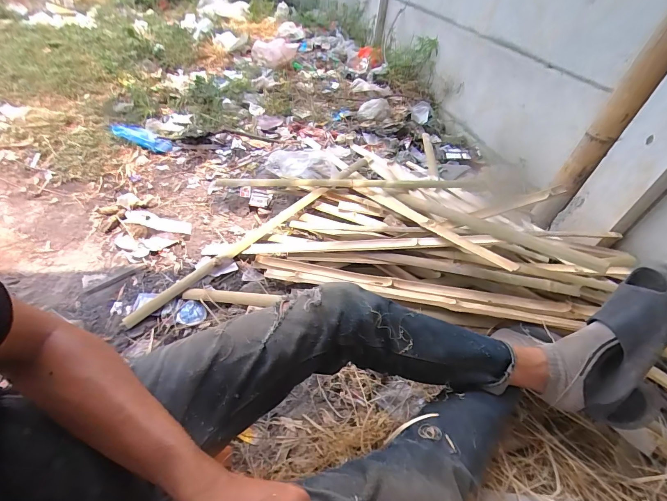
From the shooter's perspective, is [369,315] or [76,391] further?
[369,315]

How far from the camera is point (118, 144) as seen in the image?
121.2 centimetres

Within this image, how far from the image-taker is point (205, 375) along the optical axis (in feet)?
1.484

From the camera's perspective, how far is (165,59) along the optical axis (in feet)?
5.412

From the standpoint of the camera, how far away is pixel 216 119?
1.445 metres

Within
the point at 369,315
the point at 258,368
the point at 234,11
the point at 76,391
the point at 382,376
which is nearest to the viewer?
the point at 76,391

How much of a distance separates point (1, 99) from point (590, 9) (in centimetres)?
225.4

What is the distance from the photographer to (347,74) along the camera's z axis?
1.938m

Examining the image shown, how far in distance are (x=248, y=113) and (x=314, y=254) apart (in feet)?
2.993

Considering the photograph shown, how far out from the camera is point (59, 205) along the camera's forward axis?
1005mm

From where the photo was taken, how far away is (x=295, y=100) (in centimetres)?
160.9

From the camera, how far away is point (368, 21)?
90.02 inches

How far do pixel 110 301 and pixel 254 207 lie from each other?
50.1cm

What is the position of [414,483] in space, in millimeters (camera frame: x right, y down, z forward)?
(100, 287, 394)

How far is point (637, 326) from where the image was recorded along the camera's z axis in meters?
0.545

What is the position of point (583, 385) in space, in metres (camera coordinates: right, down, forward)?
(0.459, 0.247, 0.584)

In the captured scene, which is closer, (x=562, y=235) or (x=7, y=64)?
(x=562, y=235)

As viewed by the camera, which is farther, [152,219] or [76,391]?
[152,219]

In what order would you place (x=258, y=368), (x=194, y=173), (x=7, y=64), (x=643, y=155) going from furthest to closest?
(x=7, y=64), (x=194, y=173), (x=643, y=155), (x=258, y=368)

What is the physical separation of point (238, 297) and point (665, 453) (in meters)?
1.005

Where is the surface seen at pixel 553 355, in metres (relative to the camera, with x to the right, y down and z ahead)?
(0.416, 0.199, 0.603)

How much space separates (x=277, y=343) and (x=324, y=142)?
1182 millimetres

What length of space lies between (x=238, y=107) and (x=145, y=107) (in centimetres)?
38.8
